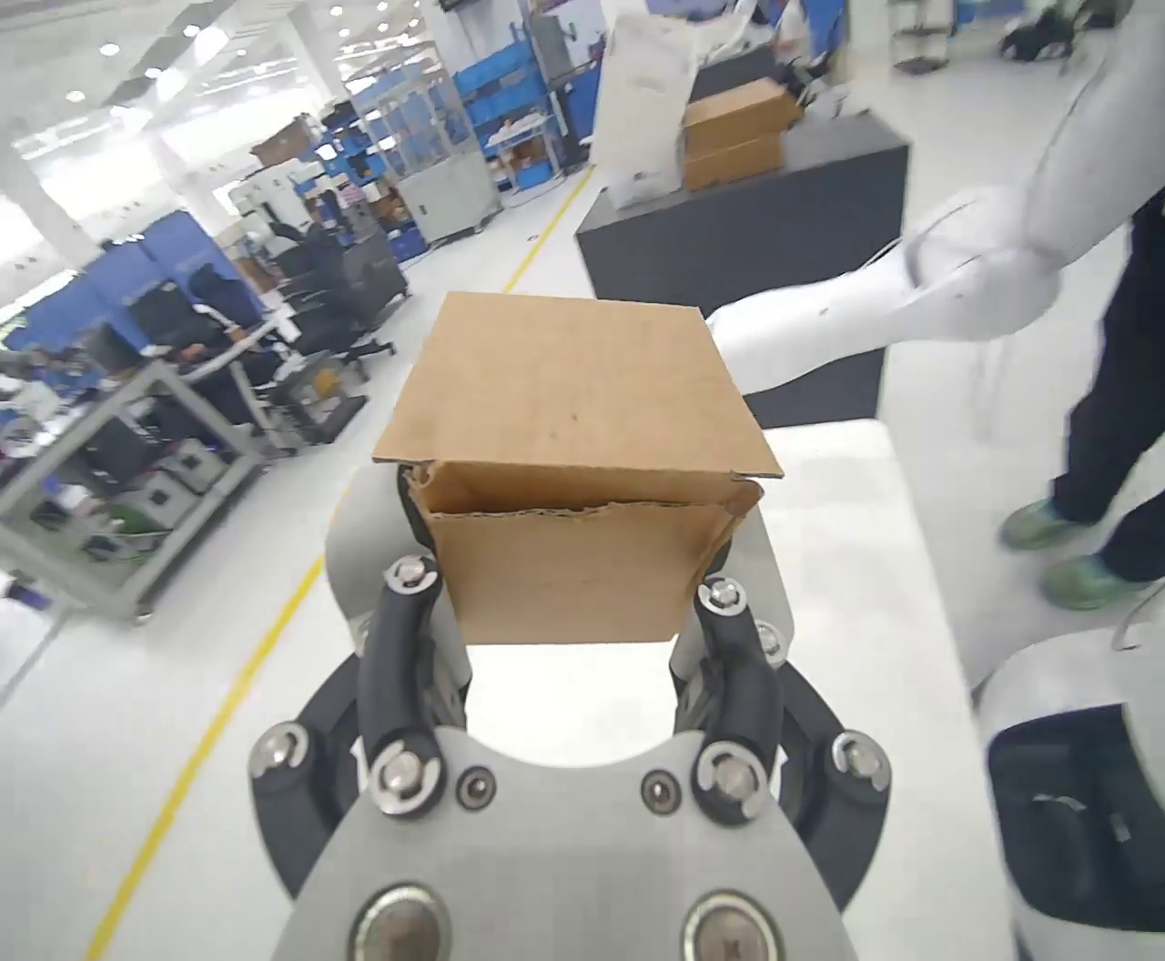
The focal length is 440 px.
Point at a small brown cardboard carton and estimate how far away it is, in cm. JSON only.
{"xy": [584, 449], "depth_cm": 9.1}
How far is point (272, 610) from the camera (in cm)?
191.1
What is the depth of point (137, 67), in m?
4.86
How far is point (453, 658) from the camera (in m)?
0.10
